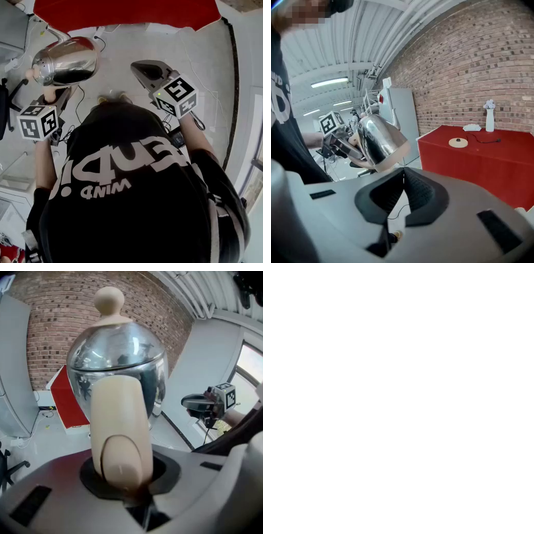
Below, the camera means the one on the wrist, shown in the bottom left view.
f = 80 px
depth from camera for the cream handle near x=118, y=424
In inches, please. I'd estimate 2.6 in.
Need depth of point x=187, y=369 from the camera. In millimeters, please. 1455 mm or so.
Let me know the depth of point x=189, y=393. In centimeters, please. Estimated at 146.0 cm.
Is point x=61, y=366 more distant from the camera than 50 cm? Yes
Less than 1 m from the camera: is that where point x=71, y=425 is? Yes
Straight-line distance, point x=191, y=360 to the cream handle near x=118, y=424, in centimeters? Straight line: 206.8 cm.
